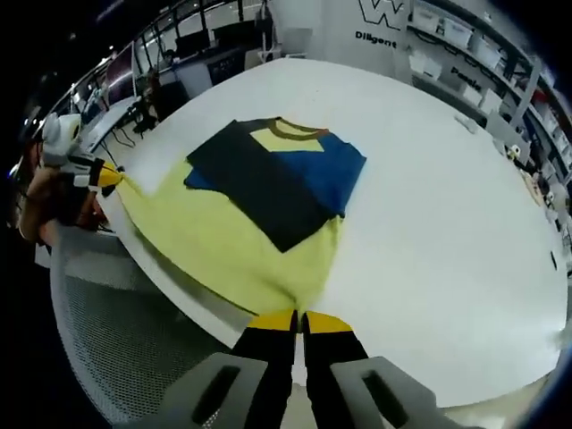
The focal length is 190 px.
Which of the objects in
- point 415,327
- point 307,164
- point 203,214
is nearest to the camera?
point 415,327

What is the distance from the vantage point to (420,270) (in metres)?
0.227

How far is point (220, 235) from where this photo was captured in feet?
0.838

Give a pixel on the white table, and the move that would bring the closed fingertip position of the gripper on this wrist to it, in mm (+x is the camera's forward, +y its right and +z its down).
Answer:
(429, 206), offset (154, 231, -88)

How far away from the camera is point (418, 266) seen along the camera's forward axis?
0.755 ft

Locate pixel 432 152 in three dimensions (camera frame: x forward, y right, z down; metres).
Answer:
(0.362, 0.342, -0.181)

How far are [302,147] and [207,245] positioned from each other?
0.242 metres

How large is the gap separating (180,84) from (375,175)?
2.578 m

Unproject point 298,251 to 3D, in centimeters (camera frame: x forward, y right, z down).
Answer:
(24.6, 0.3, 3.6)

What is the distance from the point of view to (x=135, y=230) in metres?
0.263

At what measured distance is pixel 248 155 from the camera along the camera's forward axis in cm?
33.0

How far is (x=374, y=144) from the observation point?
0.359 meters

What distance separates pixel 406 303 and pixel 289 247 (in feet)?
0.588

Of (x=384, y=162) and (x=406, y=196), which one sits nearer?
(x=406, y=196)

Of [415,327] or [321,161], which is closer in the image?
[415,327]

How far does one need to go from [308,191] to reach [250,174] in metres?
0.105

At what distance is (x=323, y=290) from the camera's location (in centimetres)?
22.1

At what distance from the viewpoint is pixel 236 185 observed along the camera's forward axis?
0.298 meters
